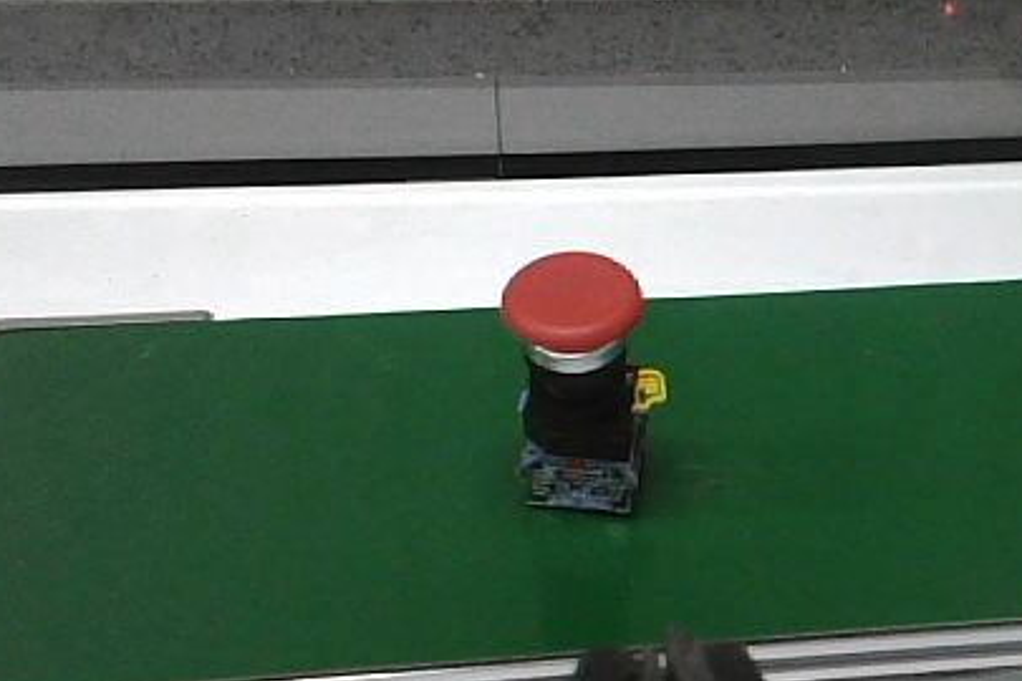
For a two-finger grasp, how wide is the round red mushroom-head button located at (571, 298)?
3.7 cm
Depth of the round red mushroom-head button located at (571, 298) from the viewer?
32.8 cm
